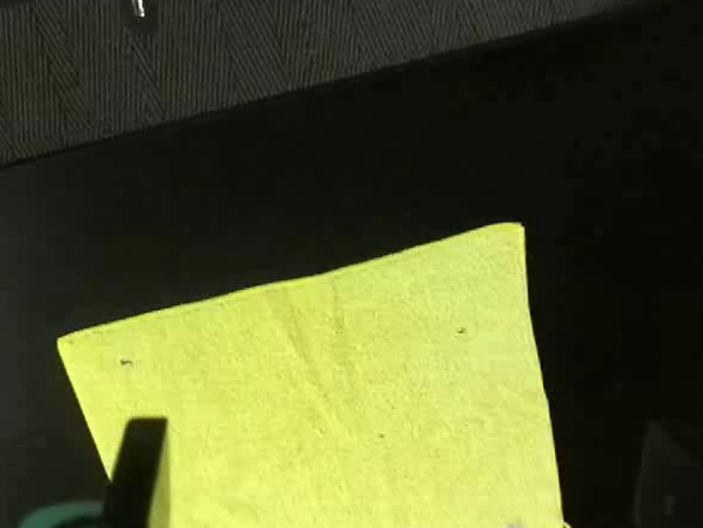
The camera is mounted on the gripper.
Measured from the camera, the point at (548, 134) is 67.1cm away.
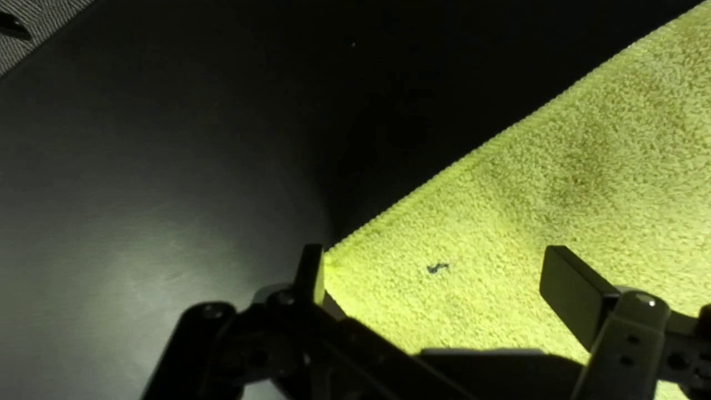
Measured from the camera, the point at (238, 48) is 15.4cm away.
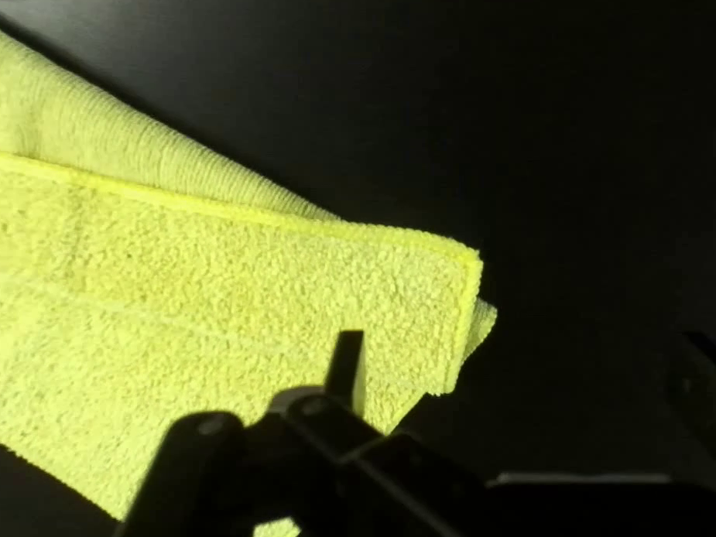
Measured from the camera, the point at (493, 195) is 20.9cm away.
